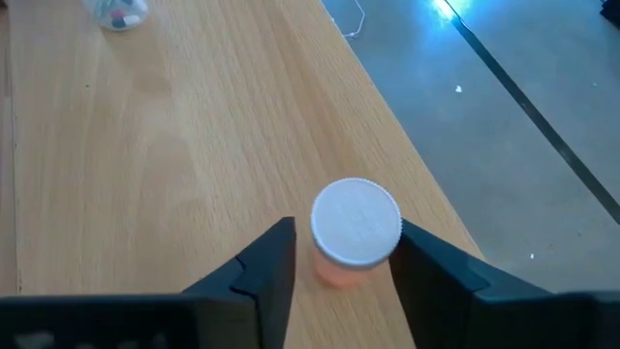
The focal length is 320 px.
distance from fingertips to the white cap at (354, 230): 21 millimetres
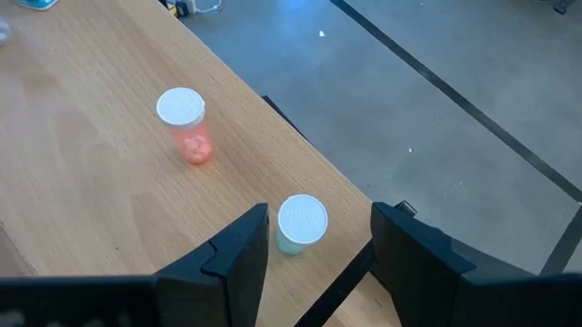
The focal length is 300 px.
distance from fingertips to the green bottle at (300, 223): 45 millimetres
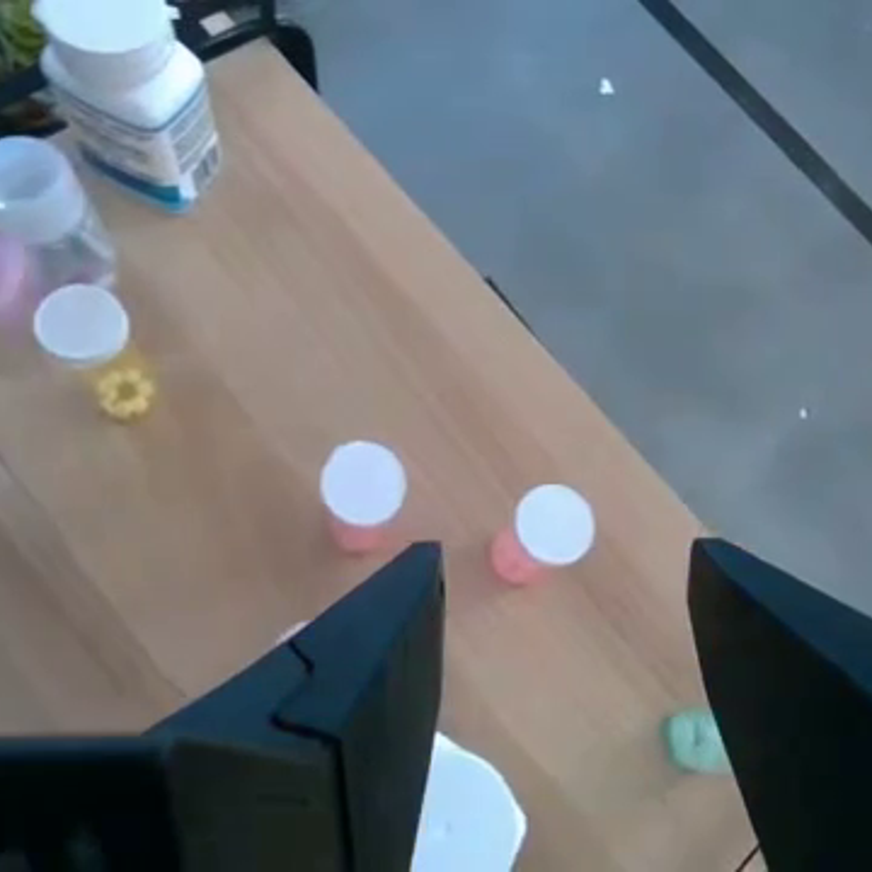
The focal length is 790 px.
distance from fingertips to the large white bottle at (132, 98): 257 millimetres
